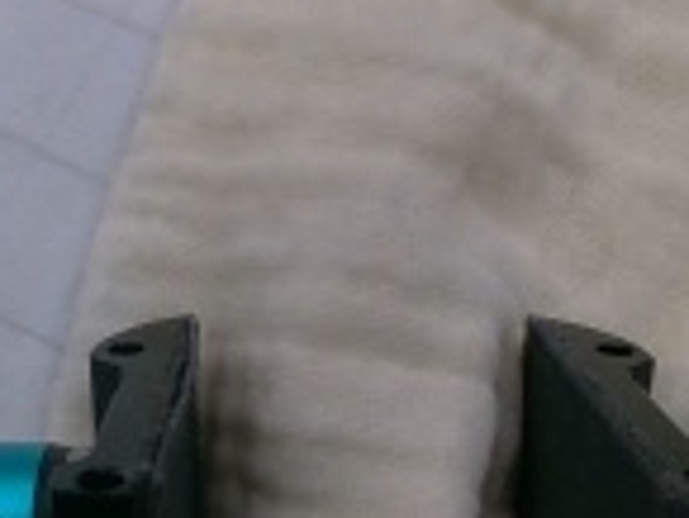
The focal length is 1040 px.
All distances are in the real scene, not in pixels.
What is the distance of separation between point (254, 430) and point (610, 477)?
0.096ft

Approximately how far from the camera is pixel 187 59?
0.099 metres

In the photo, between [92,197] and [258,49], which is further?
[92,197]

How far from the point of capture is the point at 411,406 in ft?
0.275

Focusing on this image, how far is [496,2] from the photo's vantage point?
9.4 centimetres

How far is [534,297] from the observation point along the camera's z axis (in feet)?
0.298

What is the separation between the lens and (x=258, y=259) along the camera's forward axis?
0.089 m

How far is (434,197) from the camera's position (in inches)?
3.51

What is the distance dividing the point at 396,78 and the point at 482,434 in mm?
32

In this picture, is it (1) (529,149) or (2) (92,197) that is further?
(2) (92,197)

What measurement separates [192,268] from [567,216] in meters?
0.033

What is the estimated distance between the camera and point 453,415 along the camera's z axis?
84 mm

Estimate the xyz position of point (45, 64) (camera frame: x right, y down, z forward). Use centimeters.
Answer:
(-3.7, -2.4, 12.8)

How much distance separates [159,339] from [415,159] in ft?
0.087

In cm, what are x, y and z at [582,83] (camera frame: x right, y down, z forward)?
(2.1, -1.5, 9.5)

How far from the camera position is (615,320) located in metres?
0.092

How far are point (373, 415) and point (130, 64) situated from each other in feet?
0.212

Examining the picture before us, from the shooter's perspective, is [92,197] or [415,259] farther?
[92,197]

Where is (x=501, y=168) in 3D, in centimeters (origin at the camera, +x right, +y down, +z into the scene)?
(1.3, -0.8, 9.2)

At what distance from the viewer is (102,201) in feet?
0.399
